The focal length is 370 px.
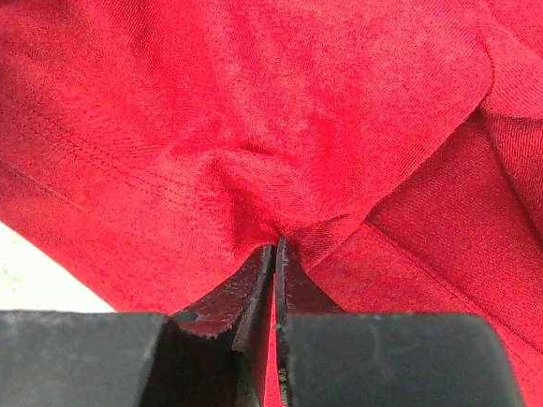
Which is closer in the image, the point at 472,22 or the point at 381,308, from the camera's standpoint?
the point at 472,22

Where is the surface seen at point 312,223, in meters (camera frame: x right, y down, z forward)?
(0.014, 0.007, 0.129)

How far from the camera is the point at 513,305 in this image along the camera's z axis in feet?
0.435

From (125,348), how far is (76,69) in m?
0.153

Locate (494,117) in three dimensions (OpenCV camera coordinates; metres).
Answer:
(0.071, -0.027, 0.112)

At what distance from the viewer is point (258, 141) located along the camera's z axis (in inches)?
5.07

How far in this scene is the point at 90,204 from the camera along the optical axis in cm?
16.3

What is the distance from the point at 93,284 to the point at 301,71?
0.140 m

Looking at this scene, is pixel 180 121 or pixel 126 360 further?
pixel 180 121

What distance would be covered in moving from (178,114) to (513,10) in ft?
0.390

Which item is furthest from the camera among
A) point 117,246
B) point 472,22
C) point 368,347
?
point 117,246

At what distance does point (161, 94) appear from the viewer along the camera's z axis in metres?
0.146

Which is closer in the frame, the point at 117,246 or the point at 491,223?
the point at 491,223

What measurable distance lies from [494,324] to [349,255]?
0.061m

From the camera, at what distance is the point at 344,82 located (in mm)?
119

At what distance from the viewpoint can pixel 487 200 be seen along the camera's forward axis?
125 mm

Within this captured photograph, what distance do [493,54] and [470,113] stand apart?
0.018 meters

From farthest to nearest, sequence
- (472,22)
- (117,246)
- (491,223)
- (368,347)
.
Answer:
(117,246) → (491,223) → (472,22) → (368,347)

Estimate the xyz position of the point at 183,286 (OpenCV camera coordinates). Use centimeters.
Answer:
(-4.1, 3.9, 17.2)

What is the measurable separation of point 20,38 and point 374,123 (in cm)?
14.7

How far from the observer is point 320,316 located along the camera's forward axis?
3.4 cm

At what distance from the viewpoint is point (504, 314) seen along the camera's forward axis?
134mm

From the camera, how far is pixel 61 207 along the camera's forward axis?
17.3cm
